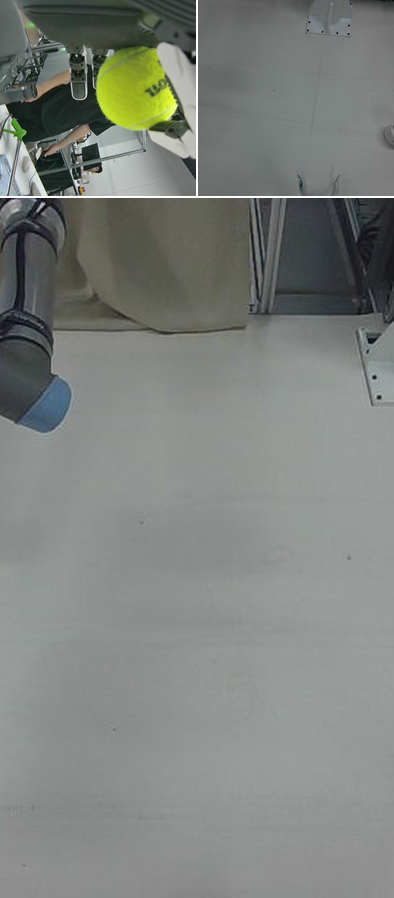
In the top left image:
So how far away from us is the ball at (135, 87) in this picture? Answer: 6.1 inches
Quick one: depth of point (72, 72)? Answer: 9.5 inches
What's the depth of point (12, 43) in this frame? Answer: 57.2 inches
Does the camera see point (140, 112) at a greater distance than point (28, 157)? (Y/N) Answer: N
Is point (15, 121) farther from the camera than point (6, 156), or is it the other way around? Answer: Point (15, 121)
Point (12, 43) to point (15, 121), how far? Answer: 27.0 inches
